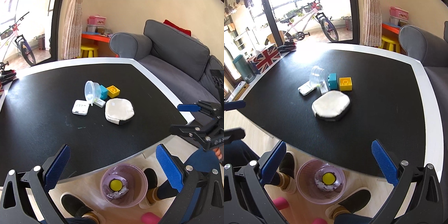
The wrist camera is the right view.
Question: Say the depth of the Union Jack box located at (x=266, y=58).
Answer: 40.5 centimeters

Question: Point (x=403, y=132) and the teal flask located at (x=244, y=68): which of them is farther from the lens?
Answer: the teal flask located at (x=244, y=68)

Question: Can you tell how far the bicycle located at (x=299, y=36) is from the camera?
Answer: 123.9 centimeters

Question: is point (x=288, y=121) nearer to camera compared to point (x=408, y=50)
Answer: yes

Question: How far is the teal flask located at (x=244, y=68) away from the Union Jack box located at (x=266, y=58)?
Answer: 13.2 centimeters

